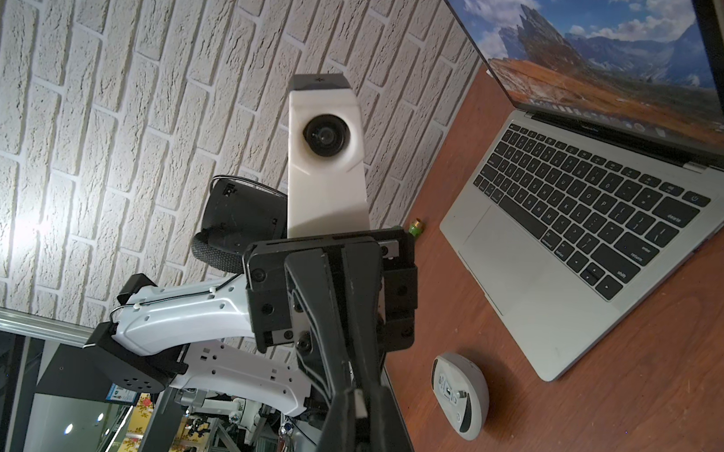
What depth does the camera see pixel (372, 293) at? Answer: Estimated at 13.0 centimetres.
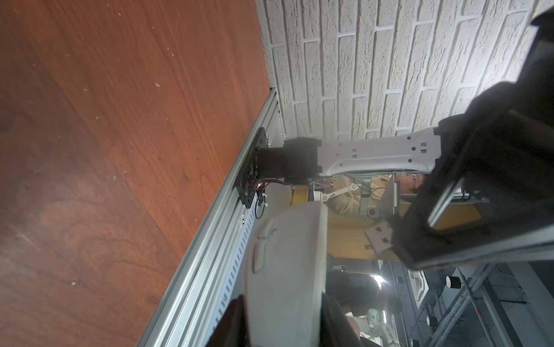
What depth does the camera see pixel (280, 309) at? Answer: Estimated at 6.6 centimetres.
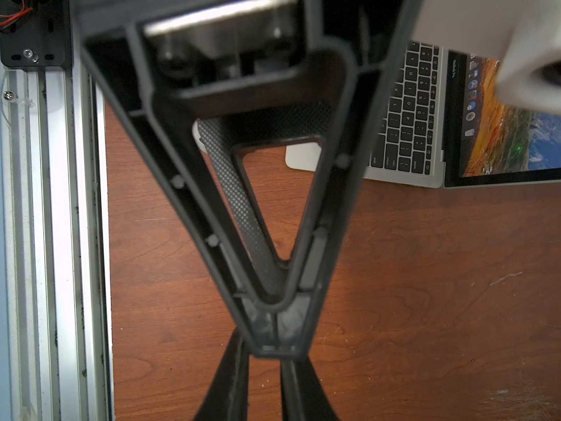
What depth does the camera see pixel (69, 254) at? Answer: Estimated at 26.3 centimetres.
